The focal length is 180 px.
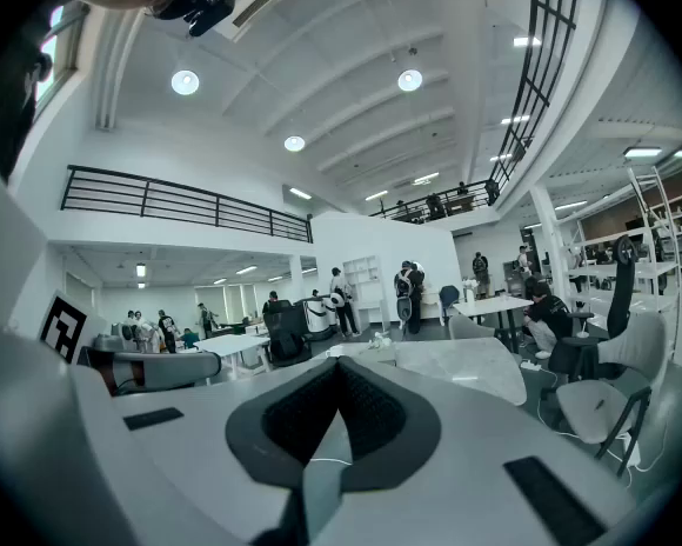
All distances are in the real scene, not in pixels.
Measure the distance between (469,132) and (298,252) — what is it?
6506 mm

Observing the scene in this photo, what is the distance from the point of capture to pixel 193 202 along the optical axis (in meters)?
2.912

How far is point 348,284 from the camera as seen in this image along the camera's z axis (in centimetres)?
459.5

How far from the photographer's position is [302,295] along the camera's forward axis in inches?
193.82

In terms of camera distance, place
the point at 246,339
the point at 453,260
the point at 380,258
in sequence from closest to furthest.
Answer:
the point at 246,339, the point at 453,260, the point at 380,258

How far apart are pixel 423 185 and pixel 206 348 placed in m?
8.692

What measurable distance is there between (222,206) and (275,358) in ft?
11.623

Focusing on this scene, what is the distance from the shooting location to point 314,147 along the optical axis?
5403mm

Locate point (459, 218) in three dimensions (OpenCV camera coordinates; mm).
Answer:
(3665, -1681, 4798)

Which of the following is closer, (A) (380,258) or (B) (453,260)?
(B) (453,260)

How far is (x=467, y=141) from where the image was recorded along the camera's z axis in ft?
14.157

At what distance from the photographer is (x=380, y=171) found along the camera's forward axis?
21.923ft

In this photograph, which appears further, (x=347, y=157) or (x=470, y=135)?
(x=347, y=157)

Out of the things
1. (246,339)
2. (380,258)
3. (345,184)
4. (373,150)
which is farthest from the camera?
(345,184)

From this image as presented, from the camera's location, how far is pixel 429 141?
5164 millimetres

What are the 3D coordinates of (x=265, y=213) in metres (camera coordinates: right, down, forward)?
(-2.094, -1.642, 4.529)

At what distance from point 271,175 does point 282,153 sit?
3.904 feet

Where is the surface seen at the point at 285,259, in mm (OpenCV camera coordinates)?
(-1730, -417, 5332)

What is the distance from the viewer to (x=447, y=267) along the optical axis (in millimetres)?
3857

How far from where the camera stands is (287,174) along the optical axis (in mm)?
5305

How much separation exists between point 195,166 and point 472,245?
7916 mm

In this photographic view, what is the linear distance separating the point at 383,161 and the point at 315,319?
20.780 feet

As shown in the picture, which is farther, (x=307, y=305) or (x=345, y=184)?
(x=345, y=184)
